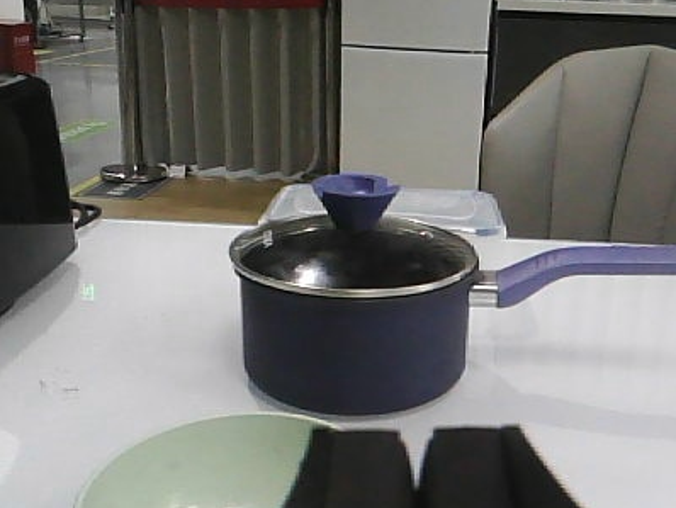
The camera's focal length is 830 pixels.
Find how much deeper the surface at (x=547, y=197) is than the surface at (x=394, y=298) in this image. In m, please. Tell me briefly.
Roughly 1.071 m.
The surface at (x=571, y=325) is how far from the surface at (x=583, y=189) in m? Tell me briefly.
0.927 m or so.
Estimate, in the real 3D scene, the distance from the surface at (x=225, y=310) to the surface at (x=394, y=298). In m, please. Answer in a sentence.
They're about 0.241 m apart.
Which is nearer to us in this shot, the surface at (x=376, y=221) or the surface at (x=571, y=325)? Answer in a sentence.
The surface at (x=376, y=221) is nearer the lens.
From where the camera is, is the surface at (x=583, y=189) the more distant one compared to the surface at (x=274, y=316)? True or false?
True
I need to know if the surface at (x=225, y=310) is closer than 0.57 m to the camera. True or false?
False
